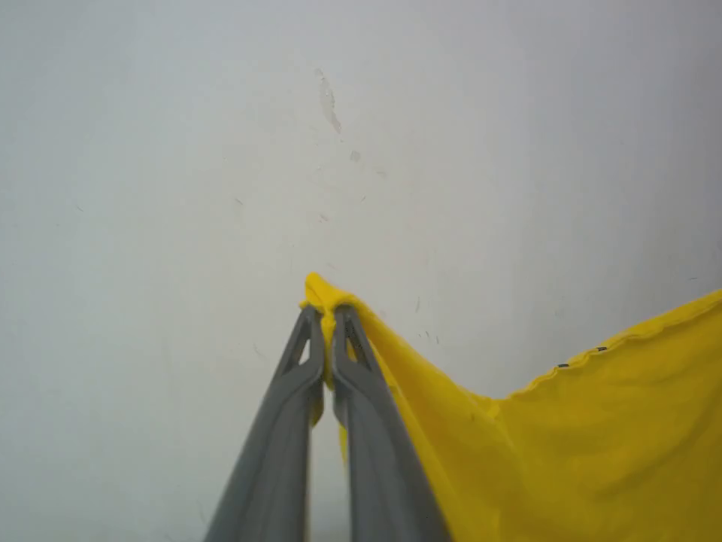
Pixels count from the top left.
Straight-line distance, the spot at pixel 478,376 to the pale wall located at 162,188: 56.4 centimetres.
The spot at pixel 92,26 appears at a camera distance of 40.1 centimetres.
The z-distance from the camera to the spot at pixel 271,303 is 51.9 centimetres.
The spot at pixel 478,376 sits 64.1 centimetres from the camera.
